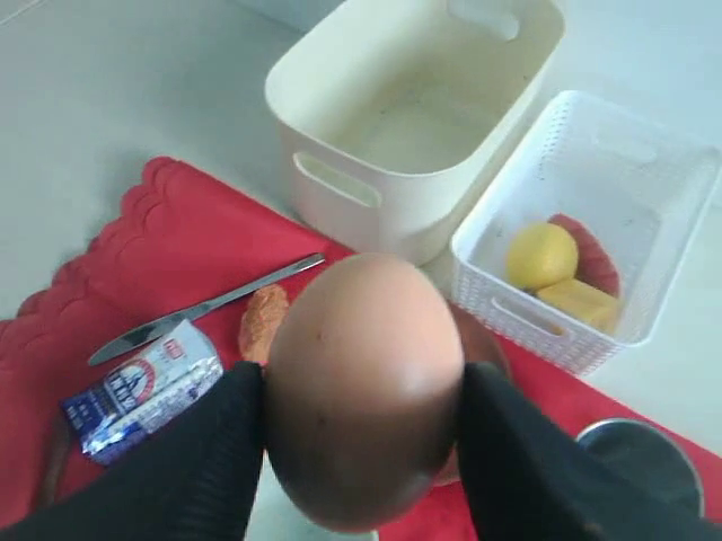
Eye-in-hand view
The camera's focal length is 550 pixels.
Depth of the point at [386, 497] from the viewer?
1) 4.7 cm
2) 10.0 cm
2
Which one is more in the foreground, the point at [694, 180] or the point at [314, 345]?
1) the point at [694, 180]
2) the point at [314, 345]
2
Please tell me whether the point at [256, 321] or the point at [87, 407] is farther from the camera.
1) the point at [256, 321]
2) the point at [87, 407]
1
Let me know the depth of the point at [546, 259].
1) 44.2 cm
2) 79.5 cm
1
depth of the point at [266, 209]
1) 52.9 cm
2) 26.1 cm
1
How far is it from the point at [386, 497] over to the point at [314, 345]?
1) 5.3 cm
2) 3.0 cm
2
